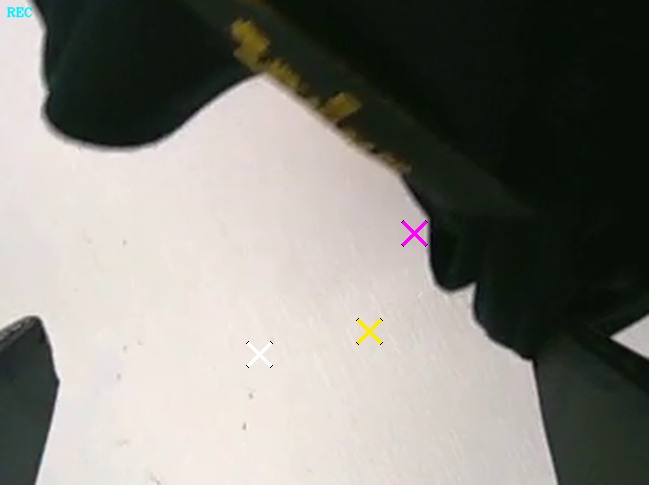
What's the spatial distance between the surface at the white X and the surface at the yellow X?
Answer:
0.057 m
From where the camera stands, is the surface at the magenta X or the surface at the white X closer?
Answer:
the surface at the magenta X
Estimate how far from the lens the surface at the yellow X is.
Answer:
0.320 m
